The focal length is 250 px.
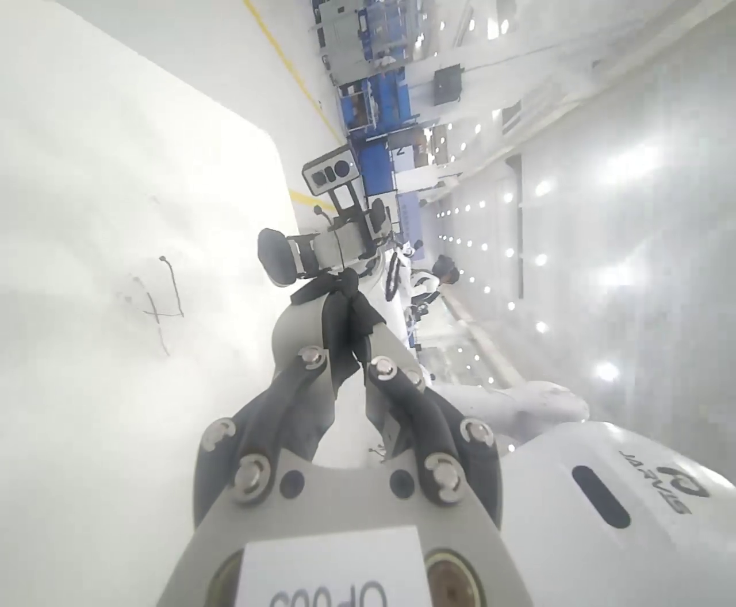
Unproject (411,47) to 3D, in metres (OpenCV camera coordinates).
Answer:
(1.029, -4.538, 4.591)

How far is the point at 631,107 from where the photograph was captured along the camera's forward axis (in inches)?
136.66

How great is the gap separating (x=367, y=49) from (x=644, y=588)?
636.5 cm

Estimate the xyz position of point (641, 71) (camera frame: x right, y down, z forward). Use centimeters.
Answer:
(376.2, -300.8, 335.0)

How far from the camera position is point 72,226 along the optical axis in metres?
0.242

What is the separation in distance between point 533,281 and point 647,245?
1.800 metres

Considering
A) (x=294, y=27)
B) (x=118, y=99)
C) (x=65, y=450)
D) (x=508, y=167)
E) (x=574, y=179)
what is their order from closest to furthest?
(x=65, y=450), (x=118, y=99), (x=294, y=27), (x=574, y=179), (x=508, y=167)

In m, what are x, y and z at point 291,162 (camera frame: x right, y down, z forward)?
(-0.642, -1.417, 2.623)

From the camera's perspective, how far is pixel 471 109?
501.9 centimetres

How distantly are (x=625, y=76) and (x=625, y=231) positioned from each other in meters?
2.090

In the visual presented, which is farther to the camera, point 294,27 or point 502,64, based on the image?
point 502,64

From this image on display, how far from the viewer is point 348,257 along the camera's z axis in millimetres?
281

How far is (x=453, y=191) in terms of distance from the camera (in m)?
6.850

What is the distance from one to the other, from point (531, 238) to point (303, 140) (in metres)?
4.678

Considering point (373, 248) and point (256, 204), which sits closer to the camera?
point (373, 248)

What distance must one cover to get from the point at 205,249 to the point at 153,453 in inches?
10.91

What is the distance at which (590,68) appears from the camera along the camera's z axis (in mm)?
3677

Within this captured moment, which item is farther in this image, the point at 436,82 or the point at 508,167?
the point at 508,167

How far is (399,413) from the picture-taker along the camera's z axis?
0.079 meters

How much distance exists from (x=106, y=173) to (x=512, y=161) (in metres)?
6.850

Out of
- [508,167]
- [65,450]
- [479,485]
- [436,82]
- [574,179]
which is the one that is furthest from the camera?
[508,167]

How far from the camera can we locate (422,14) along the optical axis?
175.07 inches

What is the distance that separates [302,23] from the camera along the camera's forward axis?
360.5 centimetres
